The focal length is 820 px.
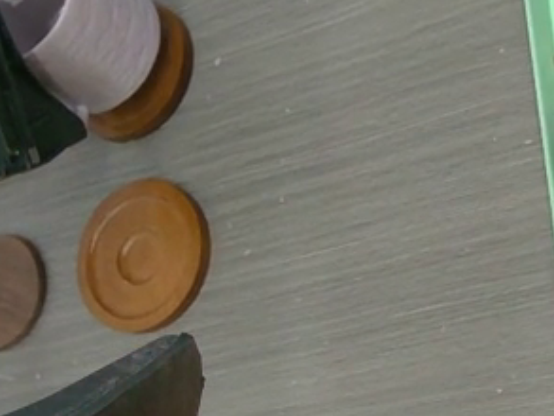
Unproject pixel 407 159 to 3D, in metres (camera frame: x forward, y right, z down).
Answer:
(0.520, 0.084, -0.031)

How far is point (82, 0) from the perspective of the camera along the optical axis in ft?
1.83

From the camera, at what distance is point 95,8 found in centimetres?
56.7

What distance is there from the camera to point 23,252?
672 millimetres

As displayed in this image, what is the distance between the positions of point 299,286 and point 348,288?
0.04m

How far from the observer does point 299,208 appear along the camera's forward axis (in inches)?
21.88

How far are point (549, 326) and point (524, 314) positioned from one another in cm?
1.6

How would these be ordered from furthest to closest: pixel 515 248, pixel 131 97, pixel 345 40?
pixel 131 97 → pixel 345 40 → pixel 515 248

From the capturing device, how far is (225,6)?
2.069 feet

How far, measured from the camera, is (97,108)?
612 mm

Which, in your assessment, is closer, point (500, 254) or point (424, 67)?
point (500, 254)

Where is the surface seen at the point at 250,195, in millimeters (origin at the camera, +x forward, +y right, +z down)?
(579, -15, -8)

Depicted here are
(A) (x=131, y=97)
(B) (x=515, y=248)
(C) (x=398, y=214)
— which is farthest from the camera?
(A) (x=131, y=97)

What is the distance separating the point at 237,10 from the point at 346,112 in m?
0.13

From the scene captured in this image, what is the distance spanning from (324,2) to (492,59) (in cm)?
13.7

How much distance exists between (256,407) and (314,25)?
263 millimetres

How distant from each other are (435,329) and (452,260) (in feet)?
0.14

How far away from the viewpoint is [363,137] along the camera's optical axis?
0.54 m

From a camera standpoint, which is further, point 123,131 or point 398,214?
point 123,131

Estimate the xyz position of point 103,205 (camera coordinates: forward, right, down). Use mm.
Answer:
(634, -121, -1)

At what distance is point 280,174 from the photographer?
57.0cm

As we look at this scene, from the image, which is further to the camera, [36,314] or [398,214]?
[36,314]

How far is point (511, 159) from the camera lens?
1.579 feet
